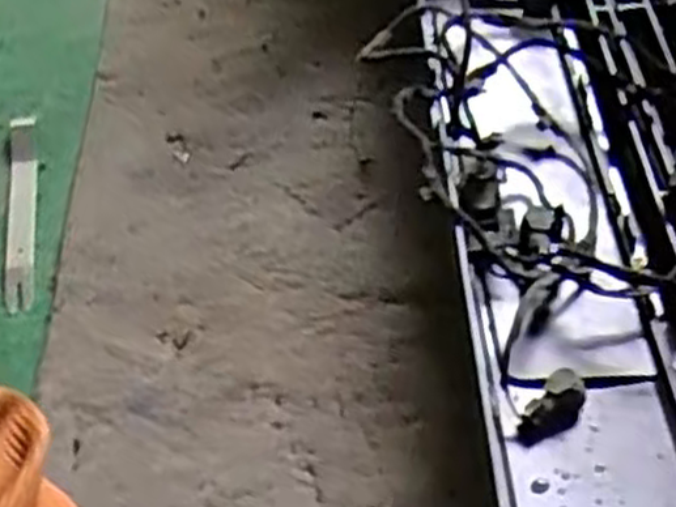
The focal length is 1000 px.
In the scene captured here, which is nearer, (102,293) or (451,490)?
(451,490)

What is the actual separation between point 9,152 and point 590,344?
21.51 inches

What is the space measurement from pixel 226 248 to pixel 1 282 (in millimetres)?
190

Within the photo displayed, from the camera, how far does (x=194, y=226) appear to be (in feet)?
2.871

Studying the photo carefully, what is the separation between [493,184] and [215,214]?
0.813 ft

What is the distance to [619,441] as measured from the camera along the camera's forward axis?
2.465 feet

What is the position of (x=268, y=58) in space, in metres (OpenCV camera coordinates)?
(-0.071, -0.201, 1.030)

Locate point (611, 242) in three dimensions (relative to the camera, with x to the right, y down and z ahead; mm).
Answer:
(238, -10, 874)

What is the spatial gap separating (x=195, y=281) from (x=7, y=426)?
488 mm

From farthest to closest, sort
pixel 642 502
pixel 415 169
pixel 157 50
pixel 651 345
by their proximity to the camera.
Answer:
1. pixel 157 50
2. pixel 415 169
3. pixel 651 345
4. pixel 642 502

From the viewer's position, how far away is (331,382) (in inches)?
30.42

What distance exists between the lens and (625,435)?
2.474 ft

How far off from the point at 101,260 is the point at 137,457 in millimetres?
198

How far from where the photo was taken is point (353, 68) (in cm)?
96.8

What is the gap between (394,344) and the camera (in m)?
0.798

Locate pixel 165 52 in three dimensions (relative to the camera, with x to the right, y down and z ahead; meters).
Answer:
(-0.182, -0.212, 1.061)

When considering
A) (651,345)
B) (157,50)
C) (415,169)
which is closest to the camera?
(651,345)

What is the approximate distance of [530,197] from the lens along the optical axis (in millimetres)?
880

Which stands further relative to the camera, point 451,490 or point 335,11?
point 335,11

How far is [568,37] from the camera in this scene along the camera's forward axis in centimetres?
97.5

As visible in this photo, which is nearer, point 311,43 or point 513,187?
point 513,187

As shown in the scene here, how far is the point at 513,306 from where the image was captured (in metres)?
0.818

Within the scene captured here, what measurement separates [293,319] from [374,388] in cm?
9.1
